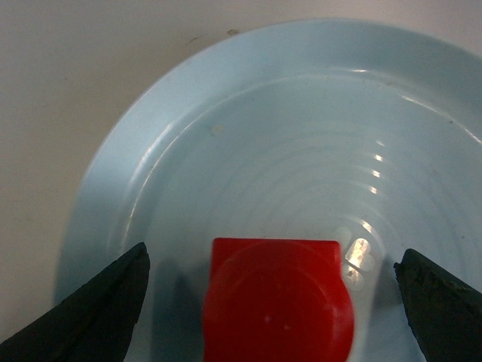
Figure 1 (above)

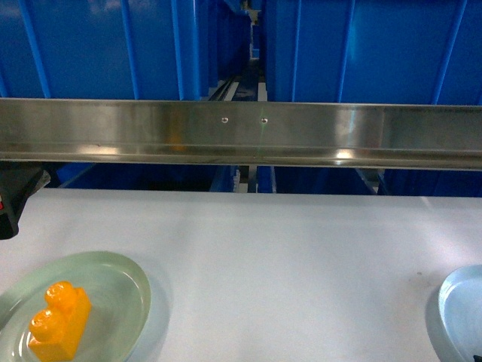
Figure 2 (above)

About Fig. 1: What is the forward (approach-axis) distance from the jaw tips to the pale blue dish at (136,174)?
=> 25 millimeters
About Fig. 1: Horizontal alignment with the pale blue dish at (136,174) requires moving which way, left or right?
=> left
